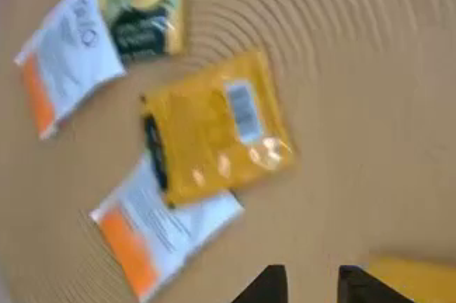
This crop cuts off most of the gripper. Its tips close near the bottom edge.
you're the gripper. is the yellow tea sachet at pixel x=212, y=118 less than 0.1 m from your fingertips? No
